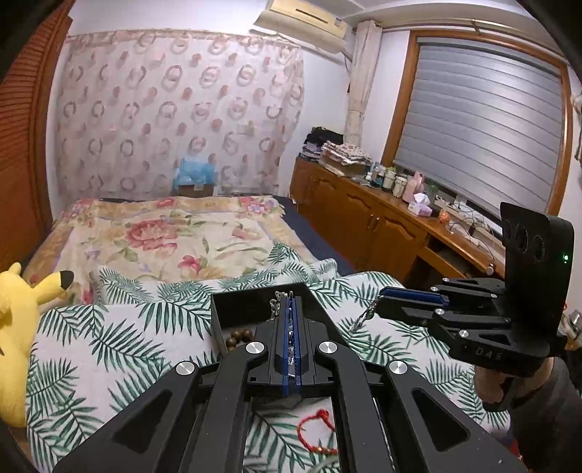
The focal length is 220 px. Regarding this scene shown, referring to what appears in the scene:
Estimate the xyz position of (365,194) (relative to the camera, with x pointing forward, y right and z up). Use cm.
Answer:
(148.0, 52.3, 37.3)

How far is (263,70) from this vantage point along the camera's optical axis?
1.505m

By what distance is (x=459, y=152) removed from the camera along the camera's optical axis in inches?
46.95

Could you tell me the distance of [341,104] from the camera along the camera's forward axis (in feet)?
6.500

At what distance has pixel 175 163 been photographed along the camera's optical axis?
1.655 meters

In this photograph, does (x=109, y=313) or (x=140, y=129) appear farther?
(x=140, y=129)

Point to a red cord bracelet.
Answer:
(317, 429)

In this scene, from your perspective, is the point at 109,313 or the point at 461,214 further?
the point at 461,214

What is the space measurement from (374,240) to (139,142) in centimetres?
198.0

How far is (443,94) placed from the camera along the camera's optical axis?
115.6cm

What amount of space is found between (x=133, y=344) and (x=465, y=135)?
1.977 m

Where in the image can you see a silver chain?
(276, 302)

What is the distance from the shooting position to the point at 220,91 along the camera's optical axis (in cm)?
148.2

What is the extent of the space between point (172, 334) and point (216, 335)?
6.1 centimetres

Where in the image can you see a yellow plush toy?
(22, 313)

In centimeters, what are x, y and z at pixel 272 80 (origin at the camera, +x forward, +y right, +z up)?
(159.1, -15.9, 149.8)

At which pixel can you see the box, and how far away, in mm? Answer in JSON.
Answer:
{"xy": [251, 309], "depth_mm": 281}

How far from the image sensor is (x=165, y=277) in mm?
689

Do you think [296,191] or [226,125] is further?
[296,191]

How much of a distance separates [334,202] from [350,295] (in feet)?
4.798

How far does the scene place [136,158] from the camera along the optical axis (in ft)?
4.711
